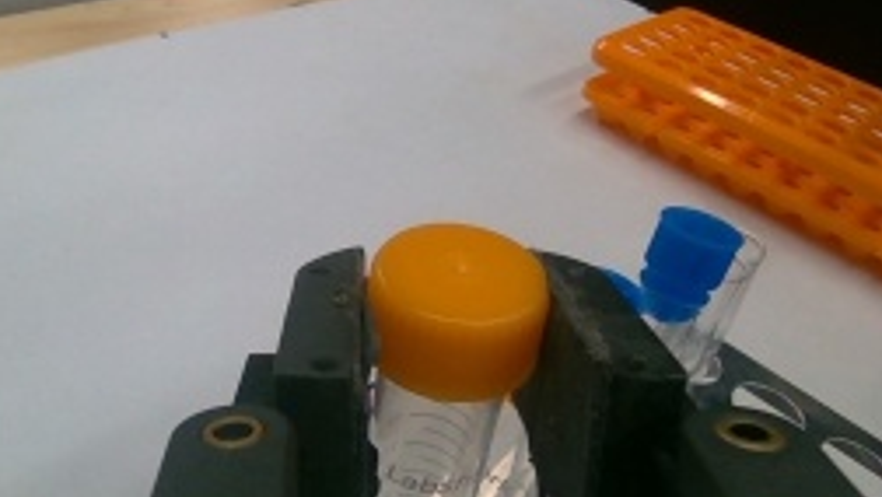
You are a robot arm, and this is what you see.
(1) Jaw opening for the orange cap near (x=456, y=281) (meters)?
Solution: roughly 0.021 m
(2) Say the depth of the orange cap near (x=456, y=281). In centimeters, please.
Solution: Roughly 9.7 cm from the viewpoint.
